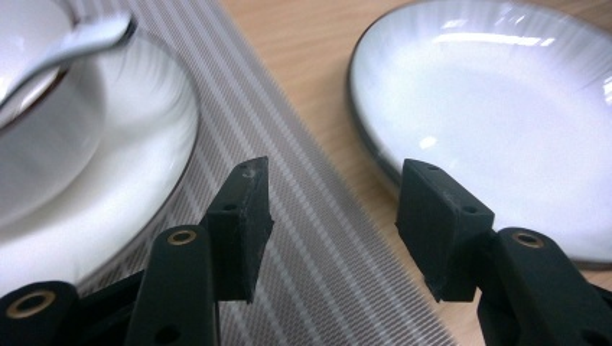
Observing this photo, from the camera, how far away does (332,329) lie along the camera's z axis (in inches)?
5.18

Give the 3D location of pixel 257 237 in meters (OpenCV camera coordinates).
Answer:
(-0.013, 0.018, 0.087)

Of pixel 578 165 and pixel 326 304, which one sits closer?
pixel 326 304

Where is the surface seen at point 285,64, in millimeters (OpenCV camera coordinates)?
(-15, -78, 222)

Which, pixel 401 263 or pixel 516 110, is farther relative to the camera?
pixel 516 110

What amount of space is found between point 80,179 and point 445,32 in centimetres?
23.5

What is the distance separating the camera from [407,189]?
97 millimetres

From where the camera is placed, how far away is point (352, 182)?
0.564ft

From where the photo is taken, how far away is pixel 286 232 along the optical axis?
15.4 cm

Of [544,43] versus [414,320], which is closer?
[414,320]

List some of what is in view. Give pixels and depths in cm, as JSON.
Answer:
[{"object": "placemat", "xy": [311, 238], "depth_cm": 15.3}]

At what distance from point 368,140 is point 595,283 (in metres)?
0.121

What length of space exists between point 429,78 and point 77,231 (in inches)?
8.38

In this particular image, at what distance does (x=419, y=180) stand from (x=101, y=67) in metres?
0.201

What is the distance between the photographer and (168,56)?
0.579 ft

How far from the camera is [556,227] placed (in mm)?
144

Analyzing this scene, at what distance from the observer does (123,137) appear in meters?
0.172

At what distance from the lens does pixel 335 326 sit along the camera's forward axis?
132 millimetres
